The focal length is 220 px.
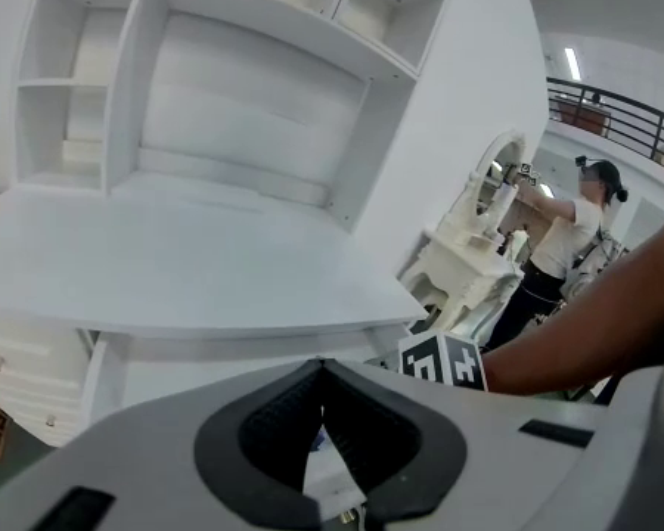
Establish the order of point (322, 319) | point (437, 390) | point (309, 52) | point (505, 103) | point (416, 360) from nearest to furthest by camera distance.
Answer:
point (437, 390)
point (416, 360)
point (322, 319)
point (309, 52)
point (505, 103)

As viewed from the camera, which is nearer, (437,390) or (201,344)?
(437,390)

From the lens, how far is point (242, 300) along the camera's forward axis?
0.305 metres

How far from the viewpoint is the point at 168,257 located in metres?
0.310

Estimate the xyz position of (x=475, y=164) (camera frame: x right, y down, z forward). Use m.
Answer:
(0.882, -0.600, 1.158)

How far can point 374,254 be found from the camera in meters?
1.231

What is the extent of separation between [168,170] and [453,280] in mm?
1357

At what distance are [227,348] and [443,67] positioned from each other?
1.263 metres

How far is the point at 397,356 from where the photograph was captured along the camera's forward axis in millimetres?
244

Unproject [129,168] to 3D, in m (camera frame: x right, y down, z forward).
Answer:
(-0.569, -0.266, 0.454)

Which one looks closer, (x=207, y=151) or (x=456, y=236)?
(x=207, y=151)

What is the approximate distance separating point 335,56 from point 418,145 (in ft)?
1.832

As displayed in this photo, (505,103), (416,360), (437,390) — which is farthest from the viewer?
(505,103)

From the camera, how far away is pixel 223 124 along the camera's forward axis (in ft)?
1.879

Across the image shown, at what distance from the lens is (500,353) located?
0.743ft

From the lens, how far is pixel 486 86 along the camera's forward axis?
0.848 m

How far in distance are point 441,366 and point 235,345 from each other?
341 millimetres

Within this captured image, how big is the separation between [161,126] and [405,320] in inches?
33.47

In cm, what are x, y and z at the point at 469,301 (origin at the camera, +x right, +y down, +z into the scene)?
(76.4, 20.7, 113.9)

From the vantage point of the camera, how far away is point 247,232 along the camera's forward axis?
1.564 ft

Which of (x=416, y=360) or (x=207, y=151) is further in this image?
(x=207, y=151)

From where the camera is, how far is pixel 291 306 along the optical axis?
338mm

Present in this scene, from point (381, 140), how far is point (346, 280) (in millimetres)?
470
